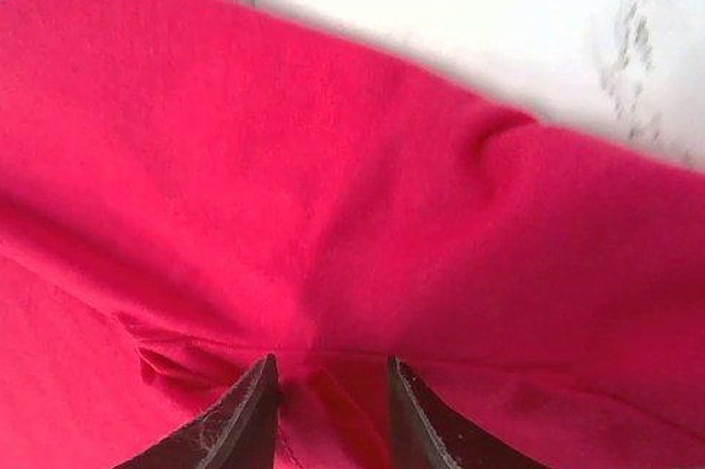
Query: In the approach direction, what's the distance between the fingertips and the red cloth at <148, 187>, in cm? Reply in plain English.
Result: The forward distance from the fingertips along the gripper's axis to the red cloth at <148, 187> is 5.4 cm.
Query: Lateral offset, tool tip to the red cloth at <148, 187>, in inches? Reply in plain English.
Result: I need to move sideways to line up with the red cloth at <148, 187>, and the move is 2.1 in left.
